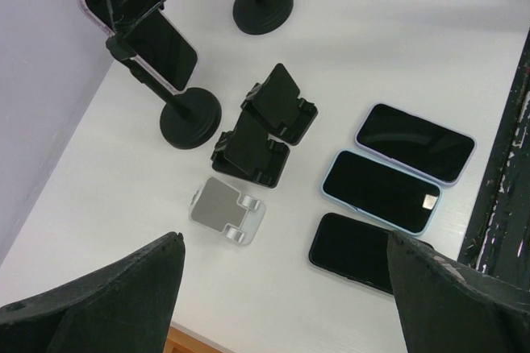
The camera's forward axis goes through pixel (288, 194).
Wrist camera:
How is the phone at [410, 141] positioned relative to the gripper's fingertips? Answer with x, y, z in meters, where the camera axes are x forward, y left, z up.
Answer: (0.328, -0.168, 0.092)
